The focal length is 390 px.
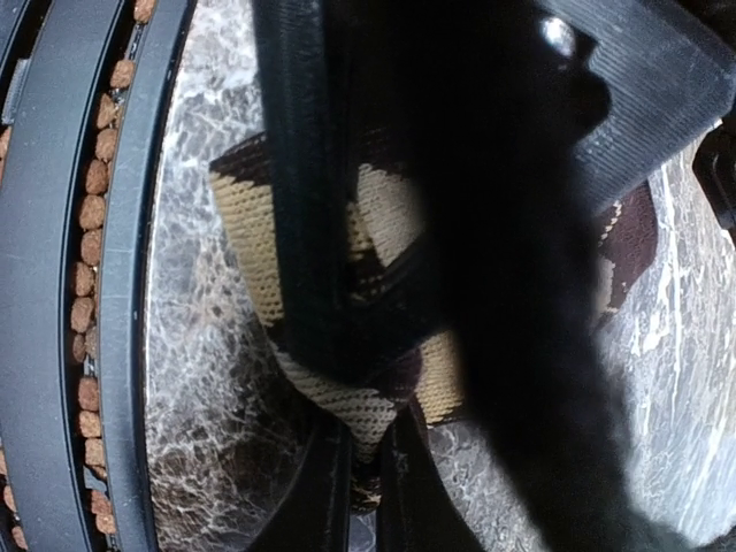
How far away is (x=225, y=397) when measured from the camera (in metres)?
0.085

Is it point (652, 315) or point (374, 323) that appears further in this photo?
point (652, 315)

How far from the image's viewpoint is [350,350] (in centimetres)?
6.4

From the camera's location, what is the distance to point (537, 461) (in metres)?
0.120

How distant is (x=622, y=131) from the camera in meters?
0.036

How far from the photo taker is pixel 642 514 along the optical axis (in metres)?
0.159

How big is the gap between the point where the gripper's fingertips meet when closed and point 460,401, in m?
0.031

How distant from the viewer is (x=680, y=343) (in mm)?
157

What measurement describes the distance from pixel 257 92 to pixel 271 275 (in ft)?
0.165

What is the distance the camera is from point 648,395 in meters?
0.146

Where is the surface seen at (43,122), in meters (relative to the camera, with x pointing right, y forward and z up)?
(-0.073, 0.067, 0.036)

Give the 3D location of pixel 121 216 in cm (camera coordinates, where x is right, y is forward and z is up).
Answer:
(-5.2, 7.6, 1.3)

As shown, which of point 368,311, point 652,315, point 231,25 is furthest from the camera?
point 652,315

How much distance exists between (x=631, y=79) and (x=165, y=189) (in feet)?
0.284

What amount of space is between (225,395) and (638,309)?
0.526 ft

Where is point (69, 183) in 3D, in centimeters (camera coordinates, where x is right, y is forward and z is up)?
(-6.4, 7.1, 2.1)

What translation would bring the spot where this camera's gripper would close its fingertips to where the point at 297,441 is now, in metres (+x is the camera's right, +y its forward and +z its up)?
(-0.016, 0.010, -0.010)

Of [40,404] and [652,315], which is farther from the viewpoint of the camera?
[652,315]

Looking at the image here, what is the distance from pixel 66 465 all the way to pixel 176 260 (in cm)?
5.9

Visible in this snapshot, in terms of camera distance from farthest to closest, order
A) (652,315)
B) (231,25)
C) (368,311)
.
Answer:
(652,315)
(231,25)
(368,311)

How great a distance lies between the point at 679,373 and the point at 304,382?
20.5 cm

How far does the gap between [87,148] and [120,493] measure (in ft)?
0.275

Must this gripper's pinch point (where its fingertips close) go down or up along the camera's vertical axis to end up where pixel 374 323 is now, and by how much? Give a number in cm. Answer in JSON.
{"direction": "up", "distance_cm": 2.3}

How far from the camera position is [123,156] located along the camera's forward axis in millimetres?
75

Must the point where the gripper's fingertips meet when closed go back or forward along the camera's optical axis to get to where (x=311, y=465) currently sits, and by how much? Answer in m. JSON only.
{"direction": "back", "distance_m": 0.025}

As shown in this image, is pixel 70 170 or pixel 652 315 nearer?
pixel 70 170

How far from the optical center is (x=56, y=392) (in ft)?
0.232
